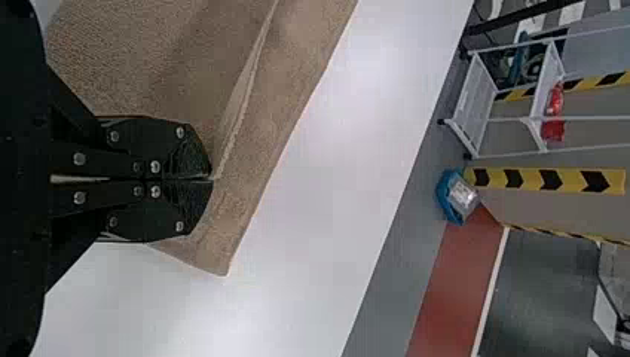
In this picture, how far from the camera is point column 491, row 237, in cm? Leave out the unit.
246.8
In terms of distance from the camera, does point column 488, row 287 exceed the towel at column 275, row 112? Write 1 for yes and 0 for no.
1
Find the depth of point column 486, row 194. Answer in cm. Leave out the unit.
214.6
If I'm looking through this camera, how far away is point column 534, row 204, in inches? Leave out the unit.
79.3
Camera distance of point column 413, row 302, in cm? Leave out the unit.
184.0
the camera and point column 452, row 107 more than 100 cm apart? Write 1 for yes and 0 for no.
1
